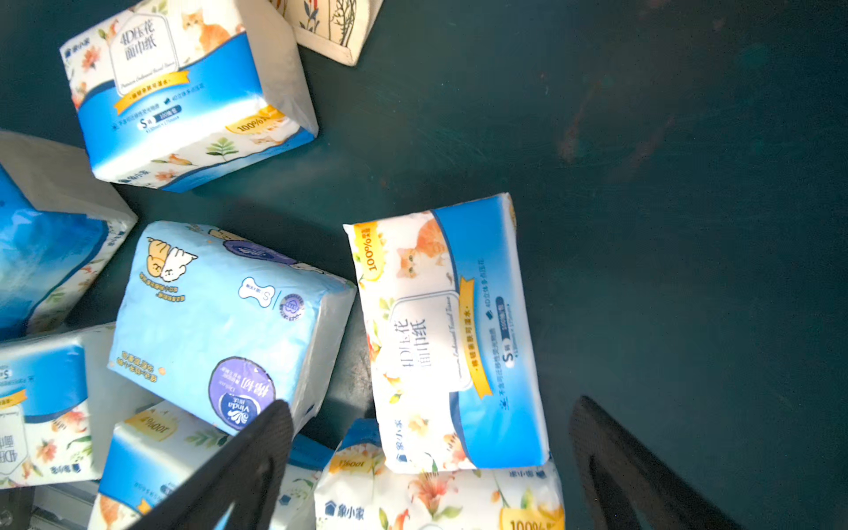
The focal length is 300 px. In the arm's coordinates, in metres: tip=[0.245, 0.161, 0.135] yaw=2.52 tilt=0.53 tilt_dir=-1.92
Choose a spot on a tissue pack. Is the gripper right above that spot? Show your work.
Tissue pack: at (190, 92)
Where the gripper would land: (442, 365)
Offset right in the image ≈ -0.152 m
Offset up in the image ≈ 0.141 m
Image right, in the arm's axes = (cos(yaw), sin(yaw)) = (cos(2.52), sin(2.52)) = (-0.813, 0.582)
Image up, in the arm's axes = (-sin(yaw), cos(yaw)) = (-0.582, -0.813)
Move = offset right × image right + offset up × image up = -0.152 × (-0.813, 0.582) + 0.141 × (-0.582, -0.813) = (0.042, -0.203) m
Goal = tip + move = (0.245, 0.161) + (0.042, -0.203) = (0.287, -0.042) m
Length of the move = √(0.042² + (-0.203)²) = 0.207 m
Lined up (within 0.02 m)? 0.207 ≥ 0.02, so no
